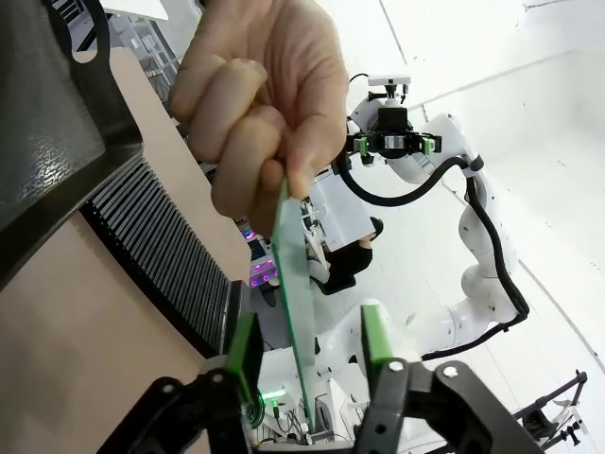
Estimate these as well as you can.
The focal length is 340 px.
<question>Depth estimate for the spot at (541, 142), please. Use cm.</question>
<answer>I'd say 441.0 centimetres.</answer>
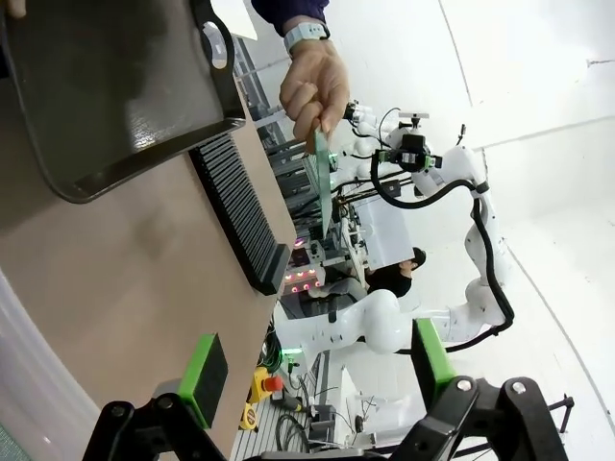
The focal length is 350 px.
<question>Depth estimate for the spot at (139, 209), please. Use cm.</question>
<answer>I'd say 44.3 centimetres.</answer>
